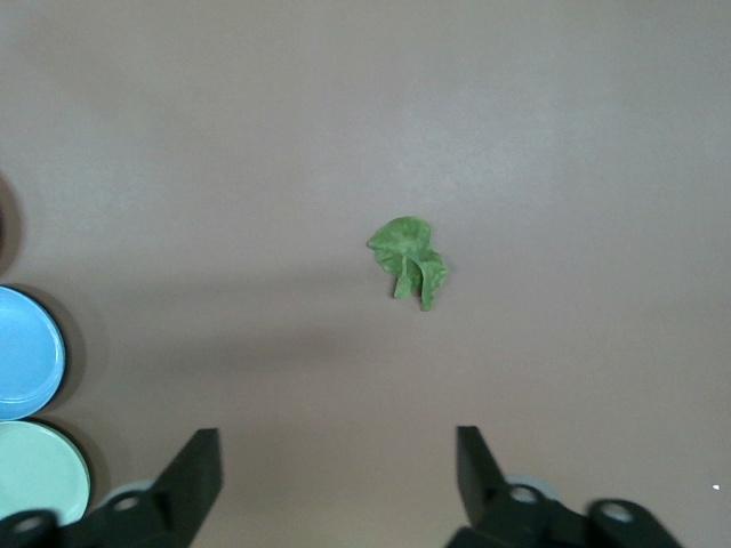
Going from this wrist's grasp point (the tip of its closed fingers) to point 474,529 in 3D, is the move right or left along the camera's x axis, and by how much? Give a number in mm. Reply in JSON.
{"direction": "right", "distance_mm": 33}

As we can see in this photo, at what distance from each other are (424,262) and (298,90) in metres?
0.28

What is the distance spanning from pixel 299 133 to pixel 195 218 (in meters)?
0.18

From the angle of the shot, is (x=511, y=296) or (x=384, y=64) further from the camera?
(x=511, y=296)

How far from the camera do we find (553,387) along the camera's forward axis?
2.039 feet

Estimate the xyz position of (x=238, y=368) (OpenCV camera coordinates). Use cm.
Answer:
(-18.6, 13.2, 63.2)

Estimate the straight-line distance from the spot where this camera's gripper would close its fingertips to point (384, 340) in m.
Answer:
0.46

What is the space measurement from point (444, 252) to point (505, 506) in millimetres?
509

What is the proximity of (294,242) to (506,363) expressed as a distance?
1.116 feet

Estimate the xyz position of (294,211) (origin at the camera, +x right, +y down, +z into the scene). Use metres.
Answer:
(-0.100, -0.087, 0.599)

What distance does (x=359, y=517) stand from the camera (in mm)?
660

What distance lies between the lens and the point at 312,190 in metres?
0.59

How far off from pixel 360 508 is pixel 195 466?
1.979 ft

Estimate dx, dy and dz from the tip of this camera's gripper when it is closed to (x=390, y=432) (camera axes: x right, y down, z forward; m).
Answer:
(0.042, 0.167, 0.475)

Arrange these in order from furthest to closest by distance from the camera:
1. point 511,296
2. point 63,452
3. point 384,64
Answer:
point 63,452, point 511,296, point 384,64

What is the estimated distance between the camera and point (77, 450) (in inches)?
25.13

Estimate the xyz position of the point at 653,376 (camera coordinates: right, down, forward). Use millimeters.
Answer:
(401, 141, 614)

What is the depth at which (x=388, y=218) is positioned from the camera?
1.957 ft

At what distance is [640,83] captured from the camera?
0.56 meters

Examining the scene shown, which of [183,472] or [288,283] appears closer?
[183,472]

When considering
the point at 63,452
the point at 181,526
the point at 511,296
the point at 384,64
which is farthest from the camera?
the point at 63,452

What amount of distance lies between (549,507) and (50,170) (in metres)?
0.72

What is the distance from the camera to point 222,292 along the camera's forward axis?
2.027 ft

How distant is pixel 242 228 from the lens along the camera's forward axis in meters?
0.60

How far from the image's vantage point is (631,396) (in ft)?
2.03

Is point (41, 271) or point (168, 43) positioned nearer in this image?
point (168, 43)

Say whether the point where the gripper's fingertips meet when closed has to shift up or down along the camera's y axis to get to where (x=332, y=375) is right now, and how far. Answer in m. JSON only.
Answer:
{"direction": "down", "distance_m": 0.081}
